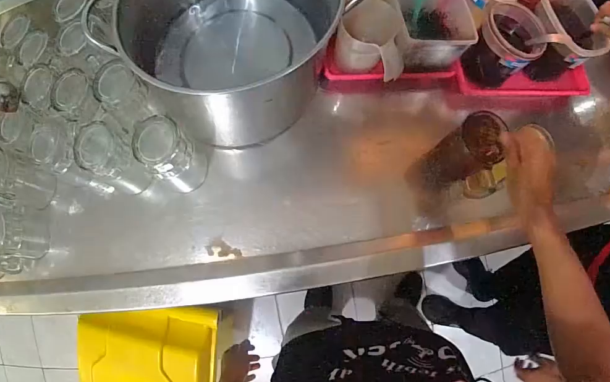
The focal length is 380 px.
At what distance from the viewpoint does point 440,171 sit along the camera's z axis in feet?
2.213

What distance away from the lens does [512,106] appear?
700mm

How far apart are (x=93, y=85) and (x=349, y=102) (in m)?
0.533

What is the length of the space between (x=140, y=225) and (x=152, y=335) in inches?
14.30

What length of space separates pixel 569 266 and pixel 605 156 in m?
0.533

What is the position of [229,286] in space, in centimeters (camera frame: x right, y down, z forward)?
(-12.8, 15.5, 60.8)

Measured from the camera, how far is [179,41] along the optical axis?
0.623 metres

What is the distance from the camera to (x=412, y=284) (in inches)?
55.80

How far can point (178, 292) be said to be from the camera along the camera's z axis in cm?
60.5

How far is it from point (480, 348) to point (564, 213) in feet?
2.833

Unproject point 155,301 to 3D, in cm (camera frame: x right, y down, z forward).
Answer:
(-26.2, 18.5, 59.9)

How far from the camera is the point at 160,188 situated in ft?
2.090

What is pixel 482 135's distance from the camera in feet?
1.680

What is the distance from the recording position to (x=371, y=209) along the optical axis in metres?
1.029

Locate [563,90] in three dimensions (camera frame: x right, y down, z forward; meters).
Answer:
(0.578, -0.235, 0.696)

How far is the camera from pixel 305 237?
0.626 meters
